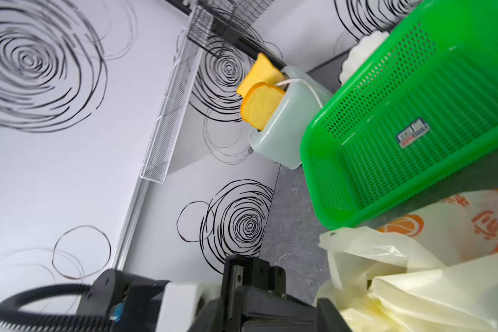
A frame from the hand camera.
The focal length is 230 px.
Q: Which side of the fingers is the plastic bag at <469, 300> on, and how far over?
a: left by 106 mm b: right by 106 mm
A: b: right by 106 mm
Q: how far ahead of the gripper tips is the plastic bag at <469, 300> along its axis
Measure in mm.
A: 20 mm
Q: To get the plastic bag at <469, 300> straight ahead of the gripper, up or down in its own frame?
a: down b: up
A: a: down
